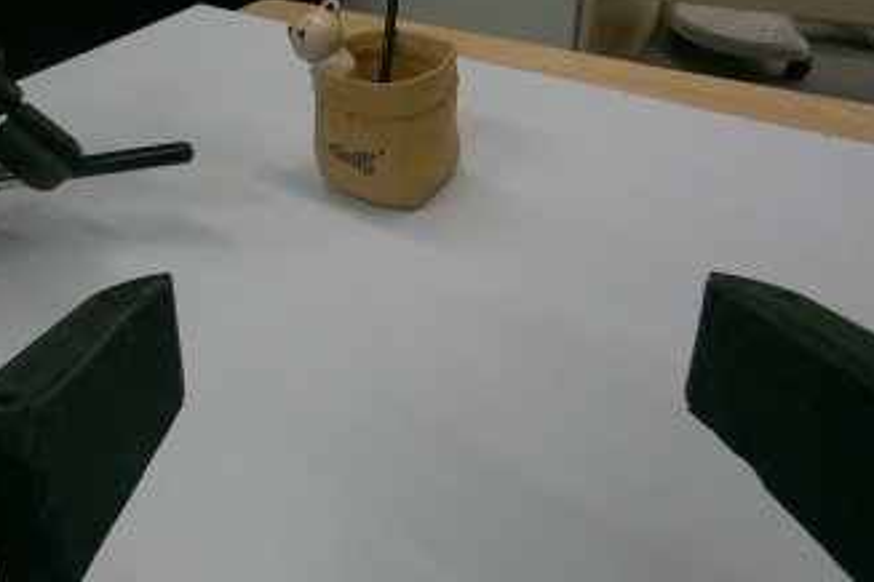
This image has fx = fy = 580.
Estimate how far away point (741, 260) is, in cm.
27.5
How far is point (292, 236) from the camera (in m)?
0.323
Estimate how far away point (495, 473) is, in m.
0.208
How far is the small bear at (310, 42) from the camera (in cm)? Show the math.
Actual size: about 2.7 cm
Edge pixels: (292, 47), (344, 34)
Size in pixels = sqrt((344 - 292)^2 + (47 - 34)^2) = 54 px
Distance = focal length * actual size / size in pixels = 580 * 2.7 / 54 = 29.0 cm
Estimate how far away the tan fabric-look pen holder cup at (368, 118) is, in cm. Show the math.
Actual size: about 7.5 cm
Edge pixels: (316, 118), (455, 118)
Size in pixels = 455 - 316 = 139 px
Distance = focal length * actual size / size in pixels = 580 * 7.5 / 139 = 31.3 cm
